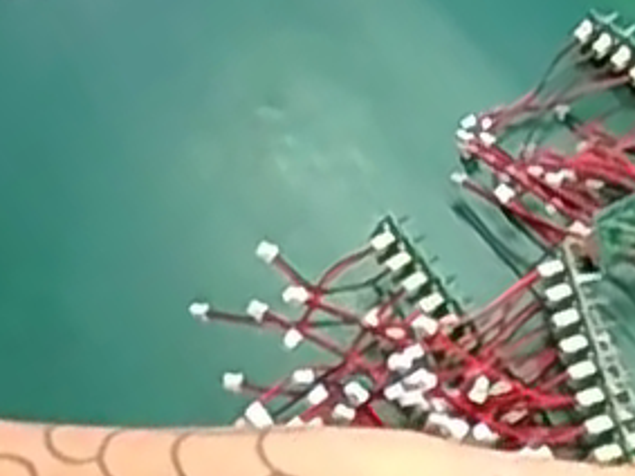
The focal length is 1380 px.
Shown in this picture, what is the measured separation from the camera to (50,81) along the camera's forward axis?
0.462 m

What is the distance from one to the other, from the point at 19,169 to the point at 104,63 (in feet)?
0.150

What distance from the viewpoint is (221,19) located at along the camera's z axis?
0.465 metres

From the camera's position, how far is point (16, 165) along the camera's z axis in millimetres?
453

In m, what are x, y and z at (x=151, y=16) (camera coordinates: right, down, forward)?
(-0.057, -0.076, 0.469)

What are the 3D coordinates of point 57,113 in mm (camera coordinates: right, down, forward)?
(-87, -41, 458)

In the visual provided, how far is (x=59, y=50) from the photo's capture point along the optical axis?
1.534 ft

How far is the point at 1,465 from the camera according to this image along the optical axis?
0.972 ft

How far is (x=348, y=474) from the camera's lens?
0.889 ft

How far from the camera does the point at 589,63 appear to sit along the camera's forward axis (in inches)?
16.77

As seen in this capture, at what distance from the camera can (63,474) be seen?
0.293 metres

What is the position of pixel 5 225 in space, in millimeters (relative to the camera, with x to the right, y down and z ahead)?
(-101, -4, 447)

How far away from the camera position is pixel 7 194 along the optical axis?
0.452 m

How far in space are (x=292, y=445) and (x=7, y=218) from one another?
199 mm
